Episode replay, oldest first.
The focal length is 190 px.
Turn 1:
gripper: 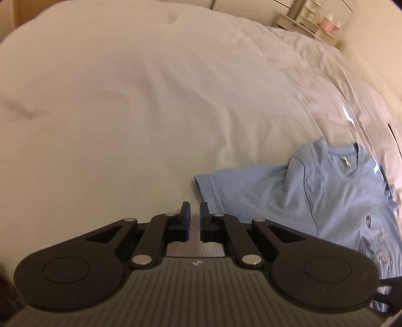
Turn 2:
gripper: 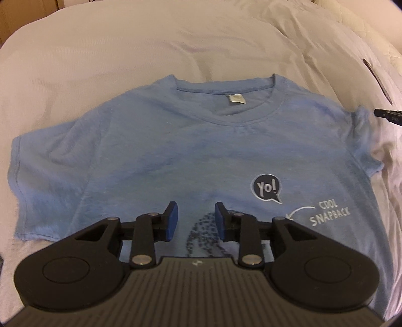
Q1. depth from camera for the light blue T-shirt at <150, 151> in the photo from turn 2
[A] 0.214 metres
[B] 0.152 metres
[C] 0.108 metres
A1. A

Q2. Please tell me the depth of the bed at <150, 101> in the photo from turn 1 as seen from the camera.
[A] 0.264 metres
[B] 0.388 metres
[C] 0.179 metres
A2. A

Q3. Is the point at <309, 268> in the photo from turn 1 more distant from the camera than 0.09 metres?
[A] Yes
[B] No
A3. B

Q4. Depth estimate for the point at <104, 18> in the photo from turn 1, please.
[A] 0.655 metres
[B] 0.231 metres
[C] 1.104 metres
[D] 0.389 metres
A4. D

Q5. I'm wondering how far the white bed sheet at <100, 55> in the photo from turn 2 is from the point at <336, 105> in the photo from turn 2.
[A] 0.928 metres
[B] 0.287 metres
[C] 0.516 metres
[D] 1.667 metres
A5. C

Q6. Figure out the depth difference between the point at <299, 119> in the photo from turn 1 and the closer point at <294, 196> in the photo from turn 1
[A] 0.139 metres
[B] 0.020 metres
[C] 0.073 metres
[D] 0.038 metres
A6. A

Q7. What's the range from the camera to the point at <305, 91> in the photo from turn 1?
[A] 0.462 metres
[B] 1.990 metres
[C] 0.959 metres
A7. A

